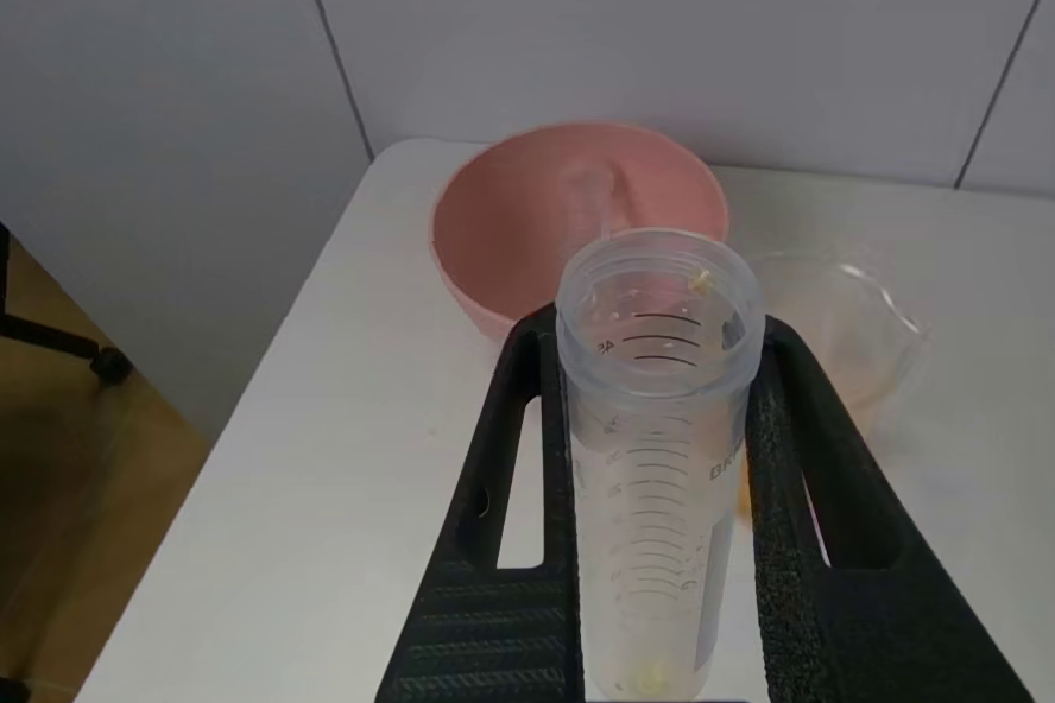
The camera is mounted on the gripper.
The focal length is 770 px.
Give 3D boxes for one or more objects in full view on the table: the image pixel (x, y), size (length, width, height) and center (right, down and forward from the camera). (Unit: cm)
pink bowl: [501, 235], [14.8, 11.8, 7.4], [2.2, -5.4, 42.5] cm

